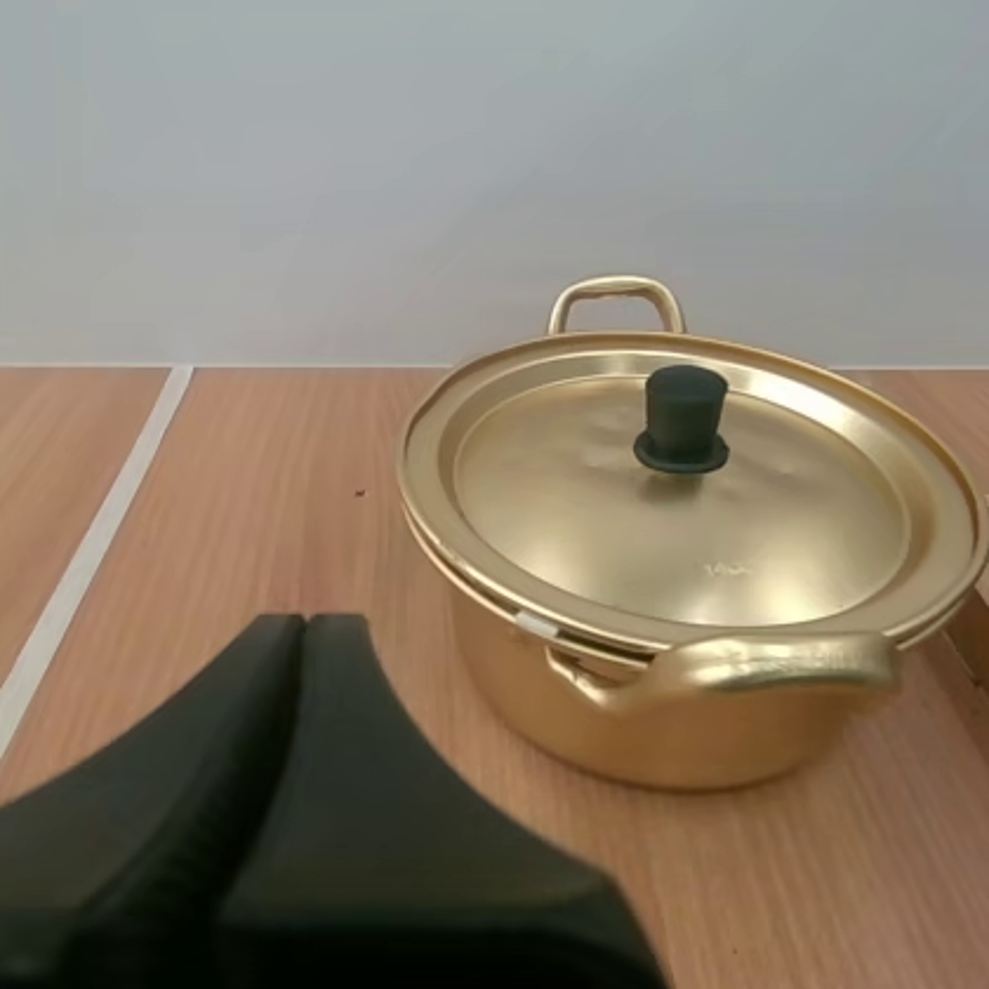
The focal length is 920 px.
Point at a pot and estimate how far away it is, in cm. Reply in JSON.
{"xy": [691, 538], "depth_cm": 24.7}
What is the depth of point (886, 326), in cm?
47.4
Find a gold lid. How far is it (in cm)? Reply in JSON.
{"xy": [839, 519], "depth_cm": 25.6}
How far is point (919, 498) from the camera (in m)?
0.265
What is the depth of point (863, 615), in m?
0.222
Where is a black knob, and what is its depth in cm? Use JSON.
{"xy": [686, 396], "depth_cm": 26.2}
